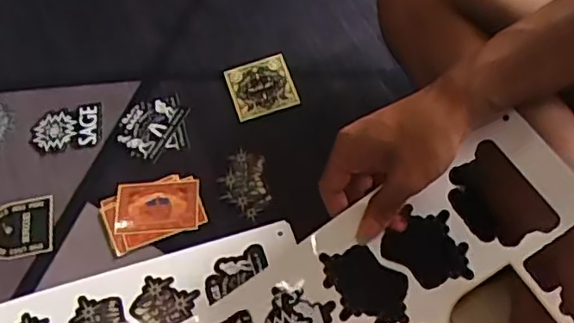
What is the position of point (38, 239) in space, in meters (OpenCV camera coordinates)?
(-0.237, 0.074, 0.581)

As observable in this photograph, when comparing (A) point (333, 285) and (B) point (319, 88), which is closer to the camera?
(A) point (333, 285)

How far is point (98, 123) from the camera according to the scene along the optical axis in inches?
25.33

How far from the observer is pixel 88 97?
0.65 meters

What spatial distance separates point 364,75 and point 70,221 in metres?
0.33

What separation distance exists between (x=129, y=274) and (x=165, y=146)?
15.3 centimetres

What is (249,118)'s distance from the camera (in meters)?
0.64

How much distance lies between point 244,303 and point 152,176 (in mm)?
187

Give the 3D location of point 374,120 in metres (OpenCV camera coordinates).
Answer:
(0.064, -0.030, 0.441)

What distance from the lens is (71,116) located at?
64.4 cm

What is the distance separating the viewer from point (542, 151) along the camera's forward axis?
0.44 meters

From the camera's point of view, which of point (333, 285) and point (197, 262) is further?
point (197, 262)

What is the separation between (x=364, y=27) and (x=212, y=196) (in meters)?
0.25

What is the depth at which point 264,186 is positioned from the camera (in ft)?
1.92

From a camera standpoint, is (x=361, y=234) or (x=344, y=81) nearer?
(x=361, y=234)

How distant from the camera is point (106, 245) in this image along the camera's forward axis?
1.878 ft

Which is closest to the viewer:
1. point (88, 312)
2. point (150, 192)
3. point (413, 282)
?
point (413, 282)

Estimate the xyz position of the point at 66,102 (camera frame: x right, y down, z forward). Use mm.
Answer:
(-234, -62, 648)

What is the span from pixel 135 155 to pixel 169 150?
34 millimetres

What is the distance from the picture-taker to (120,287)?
0.52 metres

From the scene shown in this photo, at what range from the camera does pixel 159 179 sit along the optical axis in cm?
60.2

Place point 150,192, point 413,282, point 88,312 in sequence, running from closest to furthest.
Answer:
point 413,282
point 88,312
point 150,192

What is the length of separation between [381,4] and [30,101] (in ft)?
1.27
